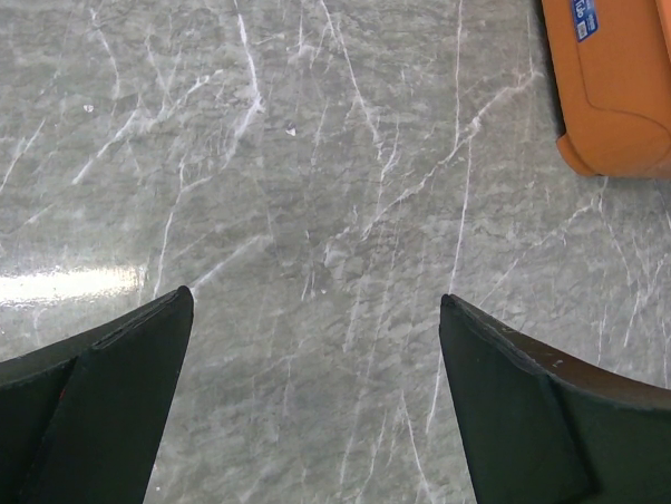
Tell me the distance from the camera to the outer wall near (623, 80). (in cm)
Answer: 47.0
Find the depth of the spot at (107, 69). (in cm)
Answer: 37.2
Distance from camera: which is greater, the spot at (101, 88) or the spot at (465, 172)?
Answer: spot at (465, 172)
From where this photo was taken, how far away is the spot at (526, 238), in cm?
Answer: 52.3
